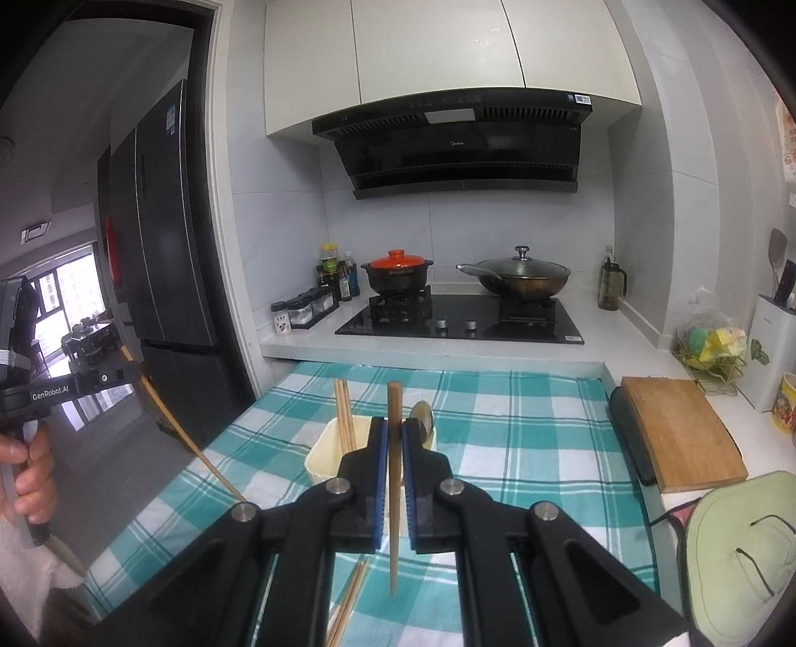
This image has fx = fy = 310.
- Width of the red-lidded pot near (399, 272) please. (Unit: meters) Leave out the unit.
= 0.206
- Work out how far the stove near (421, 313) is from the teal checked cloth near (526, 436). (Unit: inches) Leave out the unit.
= 23.2
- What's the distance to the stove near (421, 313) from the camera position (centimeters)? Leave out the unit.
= 102.1
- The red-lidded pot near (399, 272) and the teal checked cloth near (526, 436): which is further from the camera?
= red-lidded pot
